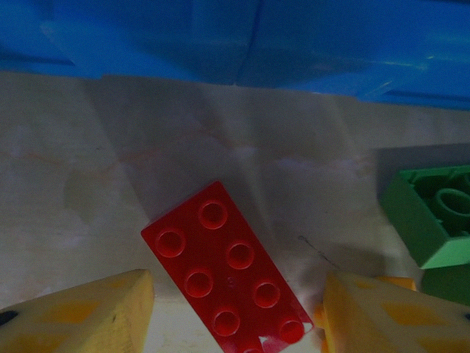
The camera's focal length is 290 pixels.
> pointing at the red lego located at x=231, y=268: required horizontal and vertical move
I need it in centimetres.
left 0.2 cm, down 0.1 cm
